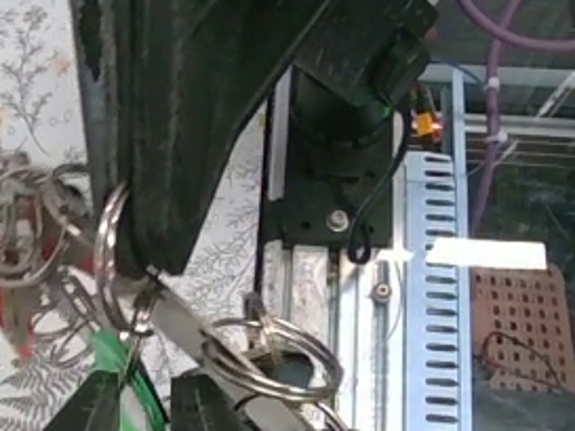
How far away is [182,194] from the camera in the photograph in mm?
121

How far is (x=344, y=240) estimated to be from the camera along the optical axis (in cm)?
53.5

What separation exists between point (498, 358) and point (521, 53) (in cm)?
23.0

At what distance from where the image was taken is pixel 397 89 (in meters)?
0.470

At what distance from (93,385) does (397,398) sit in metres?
0.396

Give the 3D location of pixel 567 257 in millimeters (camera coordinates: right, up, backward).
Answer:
(175, -28, -552)

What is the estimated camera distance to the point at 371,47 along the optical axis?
44.9cm

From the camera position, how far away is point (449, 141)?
1.928 feet

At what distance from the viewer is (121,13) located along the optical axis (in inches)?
4.57

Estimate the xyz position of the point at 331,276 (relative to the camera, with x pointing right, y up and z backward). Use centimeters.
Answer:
(2.7, -4.0, -53.5)

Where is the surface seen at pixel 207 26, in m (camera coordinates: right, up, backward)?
(-0.013, 0.029, -0.128)

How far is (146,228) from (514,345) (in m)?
0.442

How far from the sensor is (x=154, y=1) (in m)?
0.114

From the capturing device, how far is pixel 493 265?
0.546 metres

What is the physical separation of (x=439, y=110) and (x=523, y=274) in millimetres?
134

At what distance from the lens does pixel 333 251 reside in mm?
544

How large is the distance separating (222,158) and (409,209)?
43.4cm
